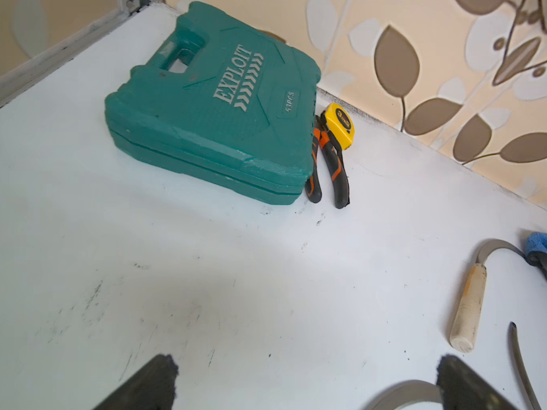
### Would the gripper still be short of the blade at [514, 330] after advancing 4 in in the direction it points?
yes

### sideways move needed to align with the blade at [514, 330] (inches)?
right 11 in

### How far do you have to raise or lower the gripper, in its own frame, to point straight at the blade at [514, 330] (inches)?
down 8 in

